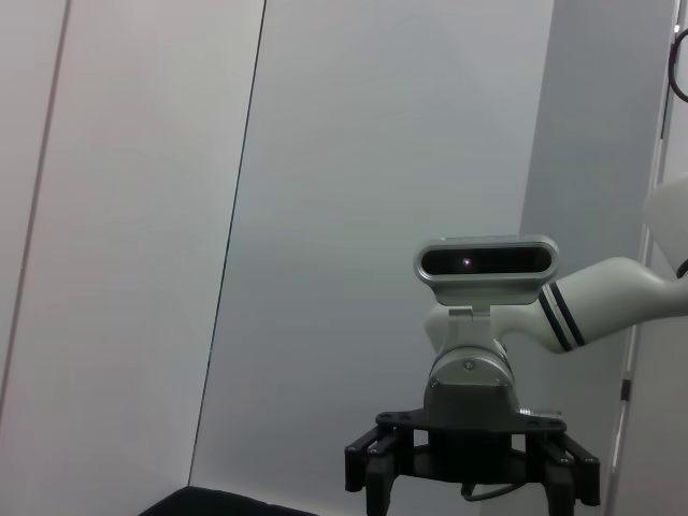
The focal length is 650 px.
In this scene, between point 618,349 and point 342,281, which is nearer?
point 342,281

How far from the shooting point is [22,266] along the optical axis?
525mm

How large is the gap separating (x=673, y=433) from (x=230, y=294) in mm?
953

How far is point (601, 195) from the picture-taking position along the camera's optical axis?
128.1cm

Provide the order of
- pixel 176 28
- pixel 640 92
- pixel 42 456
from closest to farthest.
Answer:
1. pixel 42 456
2. pixel 176 28
3. pixel 640 92

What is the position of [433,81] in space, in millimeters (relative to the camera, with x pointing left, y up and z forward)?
(-124, 231, 843)

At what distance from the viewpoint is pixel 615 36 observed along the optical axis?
131.3cm

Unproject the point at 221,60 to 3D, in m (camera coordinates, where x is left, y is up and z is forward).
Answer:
(0.139, 0.243, 0.796)

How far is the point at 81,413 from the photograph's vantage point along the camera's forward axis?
0.613m

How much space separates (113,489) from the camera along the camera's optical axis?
68.0 cm

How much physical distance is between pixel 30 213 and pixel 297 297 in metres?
0.384

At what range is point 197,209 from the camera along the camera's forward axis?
0.784 meters

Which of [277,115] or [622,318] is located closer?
[622,318]

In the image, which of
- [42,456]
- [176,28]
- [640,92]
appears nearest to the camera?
[42,456]

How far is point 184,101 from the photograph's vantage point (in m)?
0.731

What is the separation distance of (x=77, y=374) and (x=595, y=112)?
110.7 cm

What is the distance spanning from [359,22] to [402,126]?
5.91 inches

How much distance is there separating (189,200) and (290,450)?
0.341 meters

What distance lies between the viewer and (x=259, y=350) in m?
0.851

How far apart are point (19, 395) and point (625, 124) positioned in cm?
115.6

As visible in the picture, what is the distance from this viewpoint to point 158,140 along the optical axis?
692 millimetres

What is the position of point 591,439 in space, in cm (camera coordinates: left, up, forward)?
(-50.0, -35.0, 129.6)

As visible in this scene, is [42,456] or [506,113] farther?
[506,113]
